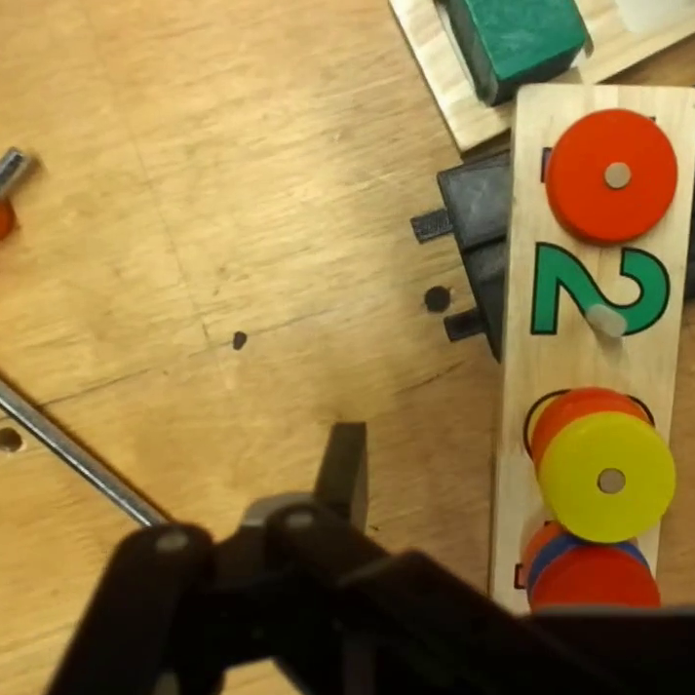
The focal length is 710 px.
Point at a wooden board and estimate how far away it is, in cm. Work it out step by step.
Location: (567, 359)
Edges: (504, 344), (676, 353)
Span in pixels = sqrt((676 - 504)^2 + (353 - 344)^2) = 172 px
True span: about 5.3 cm
Distance = focal length * true span / span in pixels = 710 * 5.3 / 172 = 21.9 cm
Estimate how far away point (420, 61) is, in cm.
22.4
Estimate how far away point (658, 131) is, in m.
0.198
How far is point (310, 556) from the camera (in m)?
0.106
